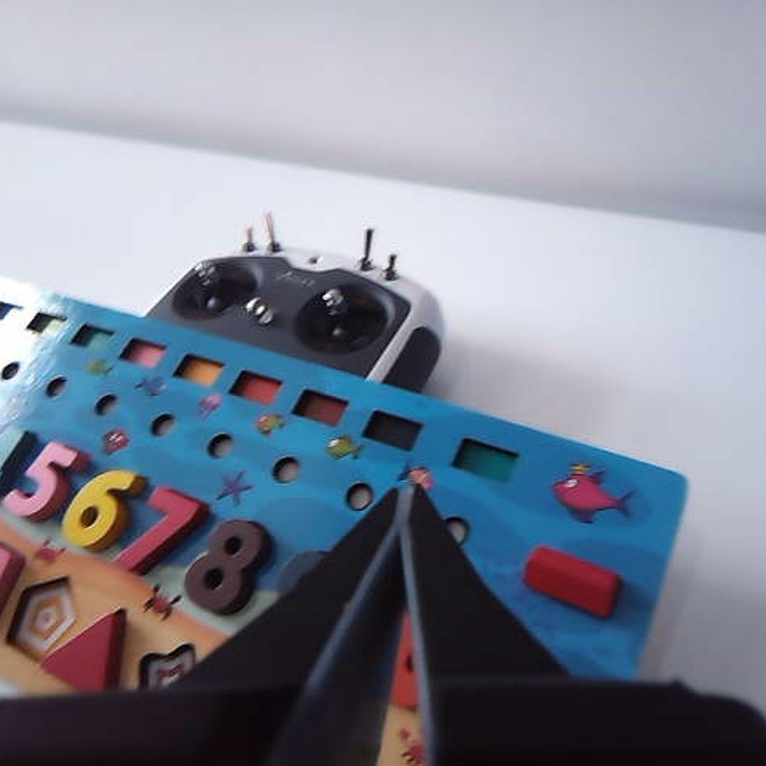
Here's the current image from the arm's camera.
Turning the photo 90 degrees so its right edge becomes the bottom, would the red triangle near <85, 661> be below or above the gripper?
Above
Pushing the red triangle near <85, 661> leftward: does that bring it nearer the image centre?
No
